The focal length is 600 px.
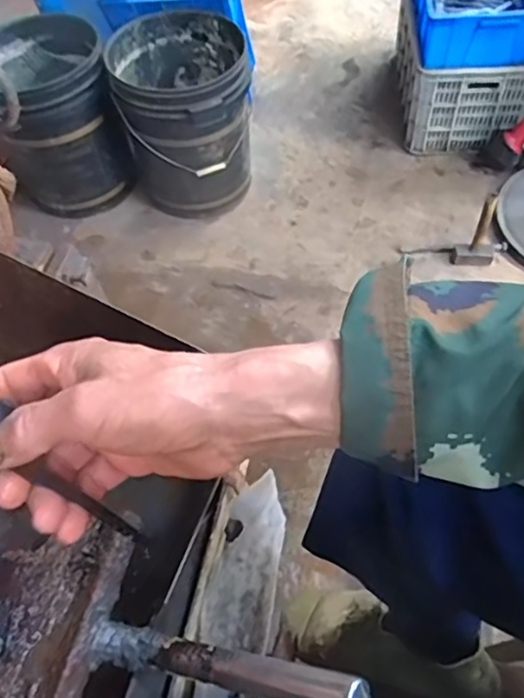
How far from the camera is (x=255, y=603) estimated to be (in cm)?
57.1

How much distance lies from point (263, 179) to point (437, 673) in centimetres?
158.4

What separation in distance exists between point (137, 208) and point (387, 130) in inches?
35.38

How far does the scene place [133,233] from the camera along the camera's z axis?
1844 millimetres

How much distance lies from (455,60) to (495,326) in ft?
5.26

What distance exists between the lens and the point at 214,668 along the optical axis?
1.058ft

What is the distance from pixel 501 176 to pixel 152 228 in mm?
1101

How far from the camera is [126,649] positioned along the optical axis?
1.190ft

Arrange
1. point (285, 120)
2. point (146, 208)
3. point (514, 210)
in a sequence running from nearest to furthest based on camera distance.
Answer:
1. point (514, 210)
2. point (146, 208)
3. point (285, 120)

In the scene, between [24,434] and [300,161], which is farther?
[300,161]

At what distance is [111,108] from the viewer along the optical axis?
156.8cm

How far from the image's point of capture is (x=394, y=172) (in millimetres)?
1889

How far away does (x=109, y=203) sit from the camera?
186.6cm

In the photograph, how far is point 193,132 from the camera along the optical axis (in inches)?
61.25

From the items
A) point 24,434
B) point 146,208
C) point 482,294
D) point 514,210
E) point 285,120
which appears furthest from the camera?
point 285,120

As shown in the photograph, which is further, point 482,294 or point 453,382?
point 482,294

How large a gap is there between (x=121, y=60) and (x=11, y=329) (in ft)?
4.63

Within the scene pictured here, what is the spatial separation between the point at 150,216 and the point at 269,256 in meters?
0.43

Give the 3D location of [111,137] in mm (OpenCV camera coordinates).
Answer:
(-419, -588, 1679)

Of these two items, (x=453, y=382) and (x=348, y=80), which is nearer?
(x=453, y=382)

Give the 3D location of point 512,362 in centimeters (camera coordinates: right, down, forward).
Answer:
(11.4, 0.6, 27.3)

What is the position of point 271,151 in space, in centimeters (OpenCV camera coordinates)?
(3.3, -65.7, 200.8)

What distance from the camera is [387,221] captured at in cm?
176.2
